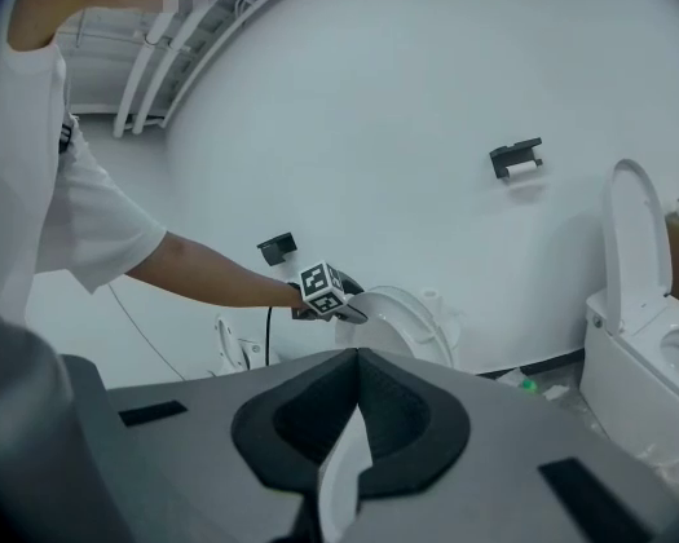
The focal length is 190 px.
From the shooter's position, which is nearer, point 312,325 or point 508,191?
point 508,191

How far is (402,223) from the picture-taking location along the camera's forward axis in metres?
0.76

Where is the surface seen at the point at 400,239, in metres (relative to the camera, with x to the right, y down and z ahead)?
(0.258, -0.133, 0.795)

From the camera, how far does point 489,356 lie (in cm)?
80.5

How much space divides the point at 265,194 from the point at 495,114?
1.15 metres

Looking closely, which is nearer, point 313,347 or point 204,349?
point 313,347

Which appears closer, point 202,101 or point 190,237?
point 202,101

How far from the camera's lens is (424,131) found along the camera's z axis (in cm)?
58.8

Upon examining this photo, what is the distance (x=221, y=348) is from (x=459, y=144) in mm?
1729

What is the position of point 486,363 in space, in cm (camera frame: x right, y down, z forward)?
(75.6, 50.8, 82.5)

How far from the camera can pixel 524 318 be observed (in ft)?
2.19

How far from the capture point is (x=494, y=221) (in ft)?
1.97

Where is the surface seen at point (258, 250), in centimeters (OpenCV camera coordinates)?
(-51.4, -12.8, 118.8)

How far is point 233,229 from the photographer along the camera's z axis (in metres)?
1.23

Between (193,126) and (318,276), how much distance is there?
1760 millimetres

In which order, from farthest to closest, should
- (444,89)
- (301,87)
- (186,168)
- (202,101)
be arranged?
(186,168)
(202,101)
(301,87)
(444,89)

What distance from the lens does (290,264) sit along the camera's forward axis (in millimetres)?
1113

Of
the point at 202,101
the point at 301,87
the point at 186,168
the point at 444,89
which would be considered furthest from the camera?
the point at 186,168

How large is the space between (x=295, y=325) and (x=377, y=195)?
959 mm

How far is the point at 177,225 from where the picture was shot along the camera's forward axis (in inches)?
58.17

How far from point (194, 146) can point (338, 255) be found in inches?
57.07

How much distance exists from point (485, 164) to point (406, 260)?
50.3 centimetres

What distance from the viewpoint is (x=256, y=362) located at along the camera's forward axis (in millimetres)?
1069
